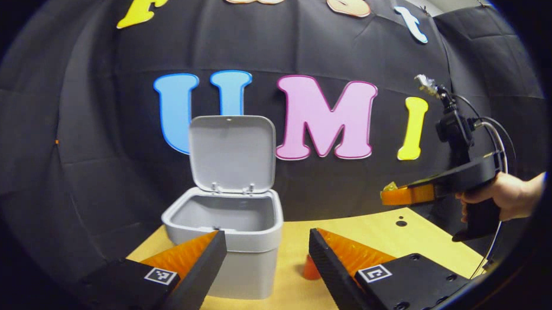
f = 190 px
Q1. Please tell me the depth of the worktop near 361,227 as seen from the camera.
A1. 695 millimeters

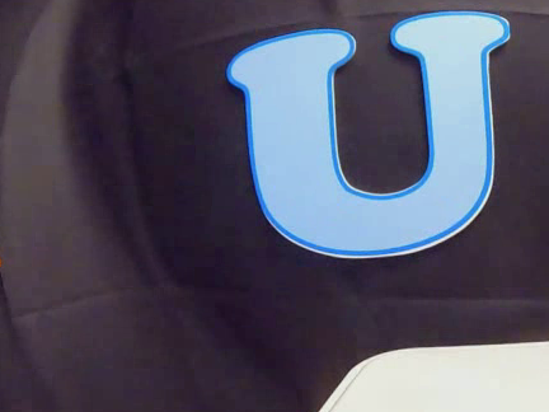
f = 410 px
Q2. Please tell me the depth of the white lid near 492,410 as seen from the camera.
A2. 168 millimeters

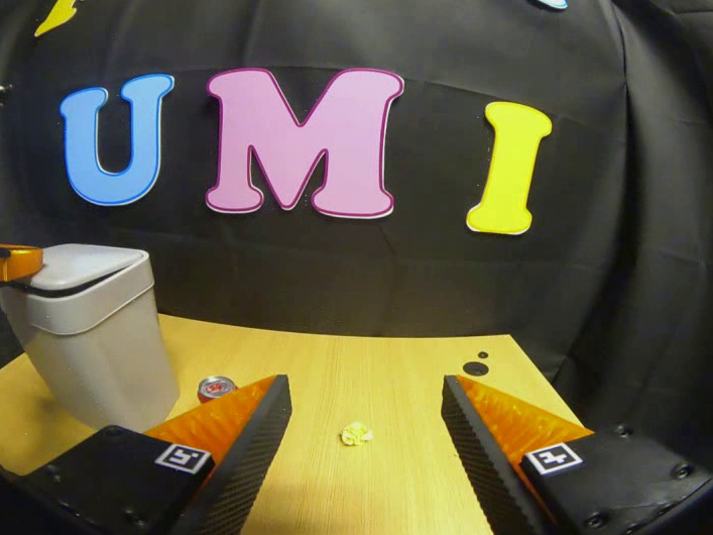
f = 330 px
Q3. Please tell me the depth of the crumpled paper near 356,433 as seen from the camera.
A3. 457 millimeters

